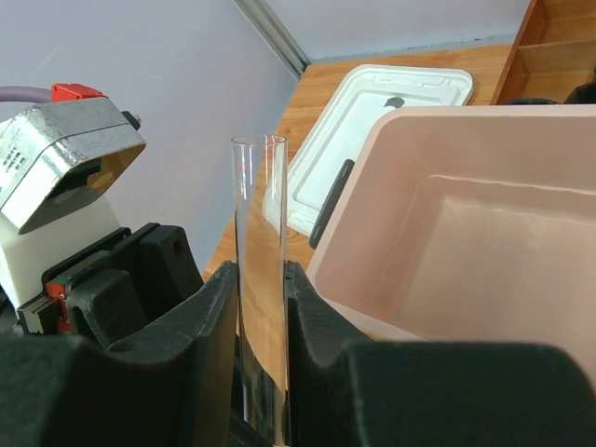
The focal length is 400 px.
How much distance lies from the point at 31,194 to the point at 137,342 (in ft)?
0.26

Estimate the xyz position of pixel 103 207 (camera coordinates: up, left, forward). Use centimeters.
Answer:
(0.7, 8.3, 16.6)

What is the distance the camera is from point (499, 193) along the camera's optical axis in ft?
1.41

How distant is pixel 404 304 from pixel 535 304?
12.8cm

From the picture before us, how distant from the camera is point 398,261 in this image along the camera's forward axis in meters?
0.46

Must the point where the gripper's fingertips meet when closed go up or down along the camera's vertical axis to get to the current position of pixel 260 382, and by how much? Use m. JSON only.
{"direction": "down", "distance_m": 0.037}

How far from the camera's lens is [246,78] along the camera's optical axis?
734 mm

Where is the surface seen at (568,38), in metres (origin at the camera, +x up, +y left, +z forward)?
(0.217, -0.317, 0.480)

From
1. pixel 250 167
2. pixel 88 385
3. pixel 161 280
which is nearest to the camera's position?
pixel 88 385

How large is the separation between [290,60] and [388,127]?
1.514ft

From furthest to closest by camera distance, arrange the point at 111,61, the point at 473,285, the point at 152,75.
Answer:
the point at 152,75 → the point at 111,61 → the point at 473,285

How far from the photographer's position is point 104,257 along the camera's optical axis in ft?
0.50

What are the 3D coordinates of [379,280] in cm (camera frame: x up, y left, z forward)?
(-6.2, -8.8, 44.2)

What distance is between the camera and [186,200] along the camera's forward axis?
691 millimetres

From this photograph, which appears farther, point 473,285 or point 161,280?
point 473,285

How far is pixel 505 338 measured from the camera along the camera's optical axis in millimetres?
391

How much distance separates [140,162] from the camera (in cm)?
61.5

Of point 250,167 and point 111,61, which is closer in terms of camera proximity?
point 250,167

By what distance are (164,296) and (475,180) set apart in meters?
0.37

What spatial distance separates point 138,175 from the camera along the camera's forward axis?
24.30 inches

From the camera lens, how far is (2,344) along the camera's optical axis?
0.108 ft

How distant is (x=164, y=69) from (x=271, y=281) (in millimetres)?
585

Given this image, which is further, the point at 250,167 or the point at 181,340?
the point at 250,167

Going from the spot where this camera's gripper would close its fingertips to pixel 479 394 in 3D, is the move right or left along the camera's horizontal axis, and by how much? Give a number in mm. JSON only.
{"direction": "right", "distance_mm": 28}

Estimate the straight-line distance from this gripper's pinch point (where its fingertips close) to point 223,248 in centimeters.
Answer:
55.3

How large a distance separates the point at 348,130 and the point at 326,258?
315 mm

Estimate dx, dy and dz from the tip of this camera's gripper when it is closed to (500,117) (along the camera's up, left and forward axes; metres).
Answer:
(0.107, -0.182, 0.191)
